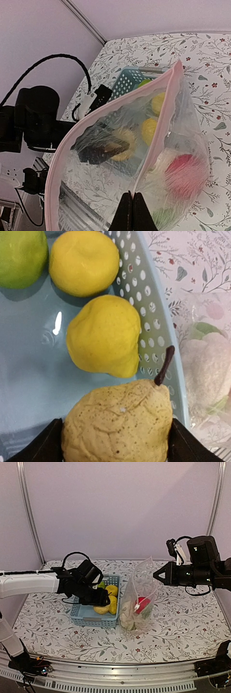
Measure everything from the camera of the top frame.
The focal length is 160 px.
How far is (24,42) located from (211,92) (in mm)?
751

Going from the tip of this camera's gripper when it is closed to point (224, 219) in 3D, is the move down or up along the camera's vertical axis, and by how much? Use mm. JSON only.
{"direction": "down", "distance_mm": 171}

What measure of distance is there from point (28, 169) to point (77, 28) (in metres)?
0.71

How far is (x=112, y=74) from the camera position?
2.213 feet

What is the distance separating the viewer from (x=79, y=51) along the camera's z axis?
0.82 metres

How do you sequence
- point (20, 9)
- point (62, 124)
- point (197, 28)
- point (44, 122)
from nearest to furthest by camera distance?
point (44, 122) < point (62, 124) < point (197, 28) < point (20, 9)

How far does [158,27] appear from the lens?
2.007 ft

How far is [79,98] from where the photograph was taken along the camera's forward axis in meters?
0.75

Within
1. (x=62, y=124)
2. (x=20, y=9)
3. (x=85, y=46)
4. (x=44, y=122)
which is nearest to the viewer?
(x=44, y=122)

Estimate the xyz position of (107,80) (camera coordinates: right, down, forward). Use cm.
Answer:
(-3.4, -14.8, 67.9)

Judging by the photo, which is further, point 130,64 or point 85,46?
point 85,46

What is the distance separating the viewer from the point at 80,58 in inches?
32.63

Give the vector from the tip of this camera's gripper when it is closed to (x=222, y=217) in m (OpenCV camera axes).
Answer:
(0.211, 0.167, 0.155)

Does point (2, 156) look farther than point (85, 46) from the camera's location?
No

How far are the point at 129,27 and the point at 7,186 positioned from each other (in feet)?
3.20

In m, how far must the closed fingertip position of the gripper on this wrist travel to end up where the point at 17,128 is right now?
0.24

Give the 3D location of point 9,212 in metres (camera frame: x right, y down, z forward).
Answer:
(-0.624, 0.555, 0.701)

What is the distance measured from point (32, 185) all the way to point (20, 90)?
418 millimetres

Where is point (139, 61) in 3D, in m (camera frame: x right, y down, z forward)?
(0.093, -0.213, 0.617)

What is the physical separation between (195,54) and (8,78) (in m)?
0.74

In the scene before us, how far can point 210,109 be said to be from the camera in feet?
1.22

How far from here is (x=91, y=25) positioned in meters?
0.80

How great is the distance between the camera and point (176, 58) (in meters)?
0.51

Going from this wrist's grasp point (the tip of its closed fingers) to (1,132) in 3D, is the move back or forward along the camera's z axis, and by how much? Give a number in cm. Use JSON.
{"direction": "forward", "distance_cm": 14.5}

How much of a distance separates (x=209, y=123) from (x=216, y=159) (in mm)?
93

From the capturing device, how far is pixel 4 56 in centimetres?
55.8
